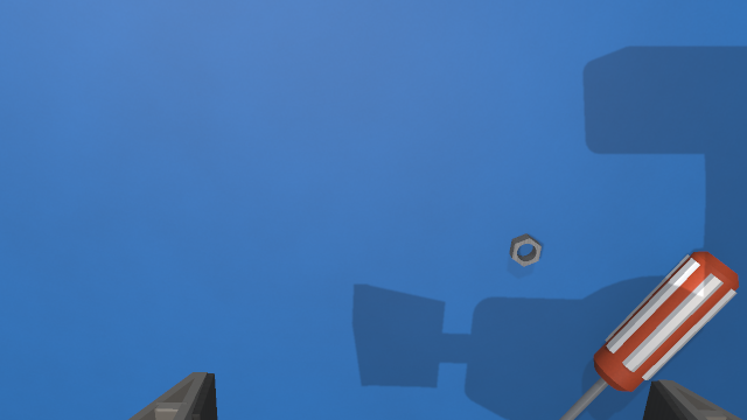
The lateral and vertical move bringing the gripper in line with the nut @ x=531, y=256 is four centimetres to the right and zero centimetres up.
Of the screwdriver @ x=661, y=326 and the spot at pixel x=717, y=177, the one closer to the gripper's fingertips is the screwdriver @ x=661, y=326.
The planar move that aligns the end effector with the spot at pixel x=706, y=42 is ten centimetres to the right and eight centimetres up.
In the camera picture, the jaws need to travel toward the spot at pixel x=688, y=139 by going up.
The estimated depth of the nut @ x=531, y=256 from the camera is twenty-two centimetres.
To line up with the spot at pixel x=688, y=139, the gripper must shift right.
Relative to the camera, the spot at pixel x=688, y=139 sits at a depth of twenty-one centimetres.
In the gripper's forward direction, the gap from the tips to the spot at pixel x=706, y=42 measures eight centimetres.
